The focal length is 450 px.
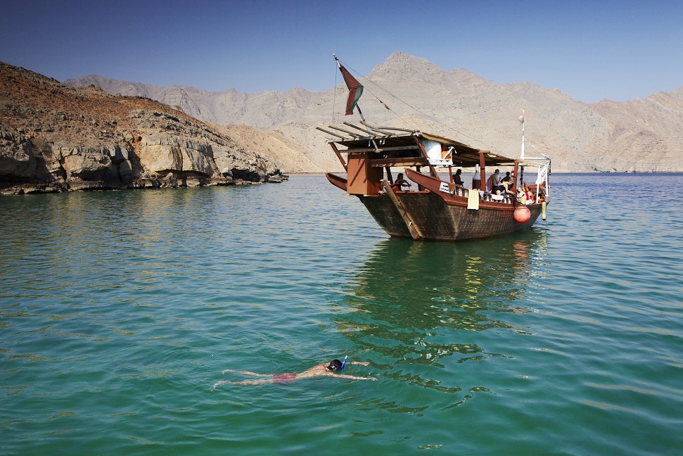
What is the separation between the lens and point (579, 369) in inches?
256

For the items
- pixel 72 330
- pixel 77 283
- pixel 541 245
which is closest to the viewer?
pixel 72 330

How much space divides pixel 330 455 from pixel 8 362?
5.36 metres

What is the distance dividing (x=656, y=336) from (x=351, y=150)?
11.1m

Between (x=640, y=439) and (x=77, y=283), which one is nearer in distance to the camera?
(x=640, y=439)

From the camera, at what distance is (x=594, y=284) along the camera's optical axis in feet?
36.7

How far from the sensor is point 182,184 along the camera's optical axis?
52.7 meters

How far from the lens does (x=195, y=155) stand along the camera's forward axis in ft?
173

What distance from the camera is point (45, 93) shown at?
184ft

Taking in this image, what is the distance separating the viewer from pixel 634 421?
5.15 metres

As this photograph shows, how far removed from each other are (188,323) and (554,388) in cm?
623

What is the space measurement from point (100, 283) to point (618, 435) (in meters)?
11.1

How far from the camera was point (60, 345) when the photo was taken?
738cm

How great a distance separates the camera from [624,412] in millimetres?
5345

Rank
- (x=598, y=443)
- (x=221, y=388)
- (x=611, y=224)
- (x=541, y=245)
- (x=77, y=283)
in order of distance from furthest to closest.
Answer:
(x=611, y=224)
(x=541, y=245)
(x=77, y=283)
(x=221, y=388)
(x=598, y=443)

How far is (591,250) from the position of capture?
15.9 metres

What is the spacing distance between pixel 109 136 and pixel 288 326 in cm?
5002

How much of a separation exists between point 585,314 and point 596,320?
0.38m

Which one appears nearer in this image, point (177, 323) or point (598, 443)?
point (598, 443)

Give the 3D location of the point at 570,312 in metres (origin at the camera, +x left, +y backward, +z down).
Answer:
(-4.61, -9.01, 1.71)

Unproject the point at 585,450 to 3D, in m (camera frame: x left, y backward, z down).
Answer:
(-2.54, -4.66, 2.31)

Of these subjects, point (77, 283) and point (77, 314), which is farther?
point (77, 283)

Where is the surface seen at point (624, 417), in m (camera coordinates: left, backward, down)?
(-3.31, -5.23, 2.22)
